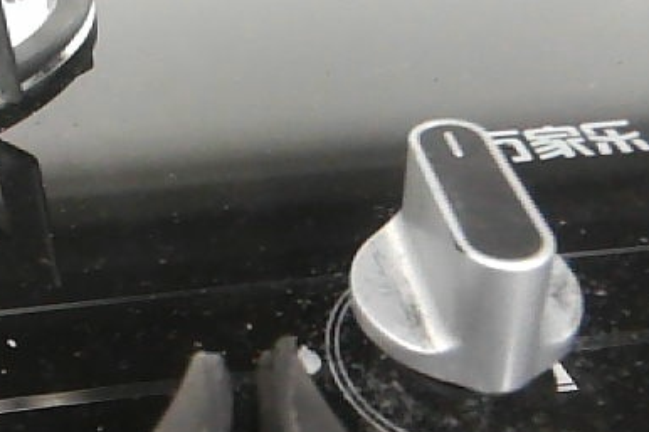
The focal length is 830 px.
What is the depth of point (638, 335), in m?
0.175
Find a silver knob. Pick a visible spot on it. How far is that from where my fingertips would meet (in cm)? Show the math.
Where the fingertips would meet: pixel (241, 413), depth: about 11.6 cm
Silver knob: pixel (466, 295), depth: about 13.3 cm
Forward = object depth - fingertip depth = 13.3 - 11.6 = 1.7 cm
Right of the fingertips: about 3.6 cm
Down from the fingertips: about -1.4 cm
Total distance = sqrt(forward^2 + right^2 + down^2) = sqrt(1.7^2 + 3.6^2 + (-1.4)^2) = 4.2 cm
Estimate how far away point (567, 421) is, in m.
0.156
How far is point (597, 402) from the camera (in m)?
0.160
